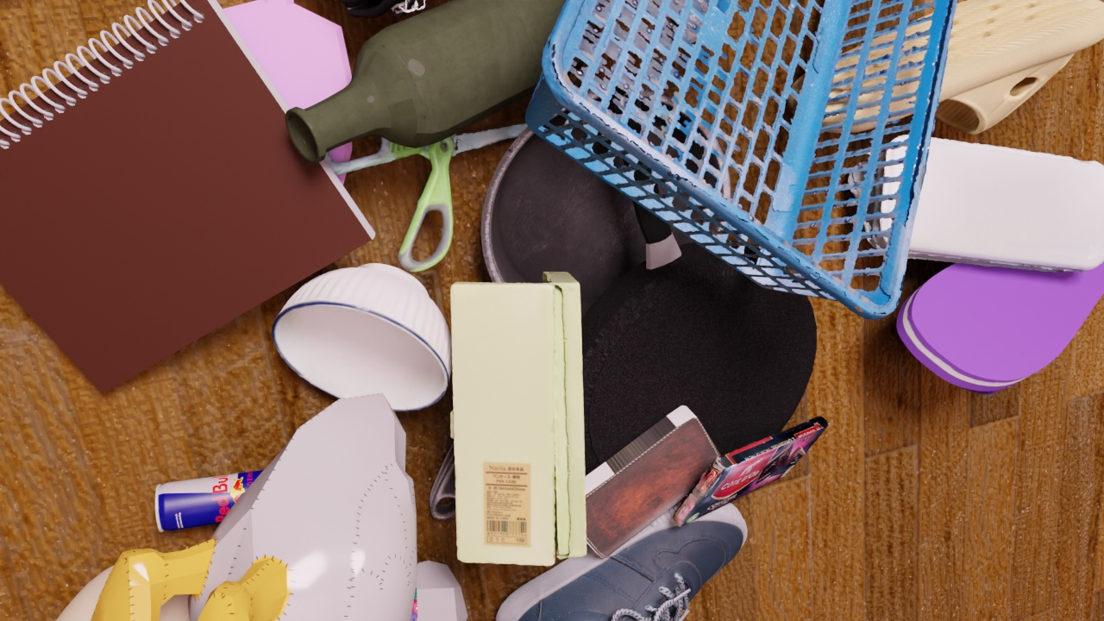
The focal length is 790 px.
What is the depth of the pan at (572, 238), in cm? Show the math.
Edge pixels: (682, 237), (434, 518)
Actual span ≈ 27.7 cm
Apparent span = √((682 - 434)² + (518 - 237)²) = 375 px
Distance = focal length · actual span / apparent span = 790 · 27.7 / 375 = 58.4 cm
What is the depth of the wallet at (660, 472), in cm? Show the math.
Edge pixels: (586, 535), (711, 439)
Actual span ≈ 12.1 cm
Apparent span = √((711 - 586)² + (535 - 439)²) = 158 px
Distance = focal length · actual span / apparent span = 790 · 12.1 / 158 = 60.5 cm
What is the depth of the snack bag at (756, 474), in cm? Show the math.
Edge pixels: (682, 502), (824, 430)
Actual span ≈ 13.0 cm
Apparent span = √((824 - 682)² + (502 - 430)²) = 159 px
Distance = focal length · actual span / apparent span = 790 · 13.0 / 159 = 64.6 cm
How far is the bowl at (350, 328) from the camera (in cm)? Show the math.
Edge pixels: (272, 336), (449, 336)
Actual span ≈ 11.8 cm
Apparent span = 449 - 272 = 177 px
Distance = focal length · actual span / apparent span = 790 · 11.8 / 177 = 52.7 cm
